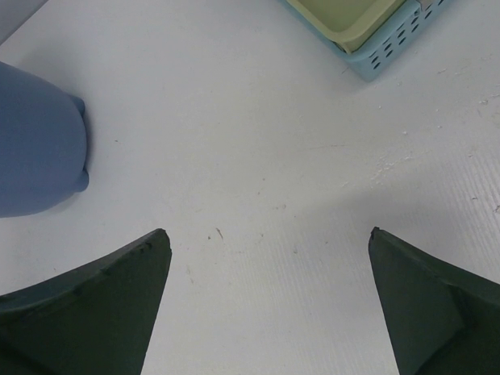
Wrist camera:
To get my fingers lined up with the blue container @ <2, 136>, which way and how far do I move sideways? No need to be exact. It comes to 30 centimeters to the left.
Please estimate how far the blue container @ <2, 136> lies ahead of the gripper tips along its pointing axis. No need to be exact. Around 22 centimeters to go.
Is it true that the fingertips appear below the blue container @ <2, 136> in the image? Yes.
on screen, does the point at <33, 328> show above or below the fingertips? The point at <33, 328> appears below the fingertips in the image.
